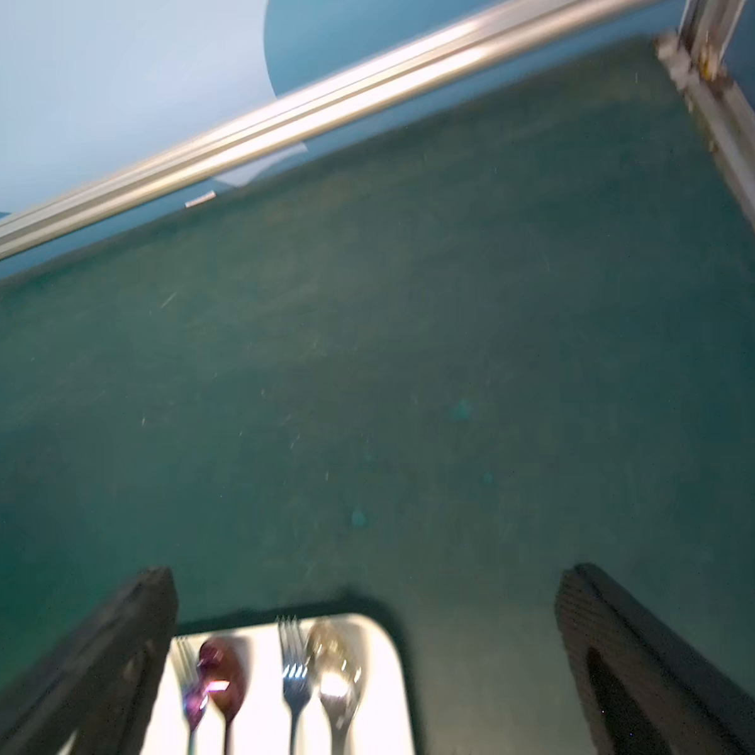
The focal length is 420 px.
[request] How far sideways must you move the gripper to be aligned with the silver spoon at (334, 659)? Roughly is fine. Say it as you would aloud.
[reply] left: two centimetres
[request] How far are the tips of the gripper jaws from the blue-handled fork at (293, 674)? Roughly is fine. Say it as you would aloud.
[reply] twenty-nine centimetres
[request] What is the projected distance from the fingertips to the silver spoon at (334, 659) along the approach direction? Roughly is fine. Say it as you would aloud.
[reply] thirteen centimetres
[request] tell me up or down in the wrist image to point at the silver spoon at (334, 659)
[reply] down
